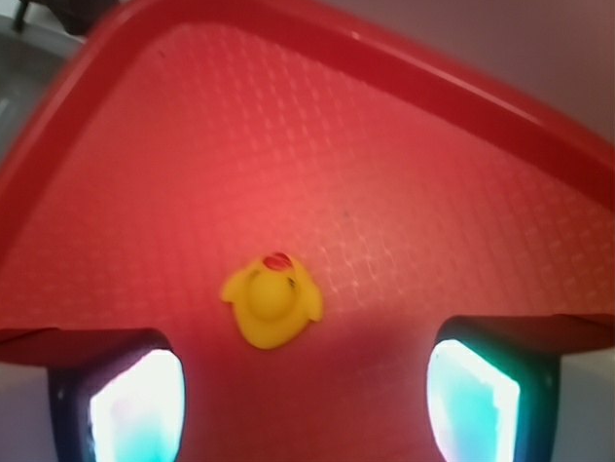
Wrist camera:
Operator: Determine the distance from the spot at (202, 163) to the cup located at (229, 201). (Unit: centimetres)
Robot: not in view
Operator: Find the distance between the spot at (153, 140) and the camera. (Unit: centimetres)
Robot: around 14.9 cm
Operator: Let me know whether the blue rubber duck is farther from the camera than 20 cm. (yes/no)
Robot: not in view
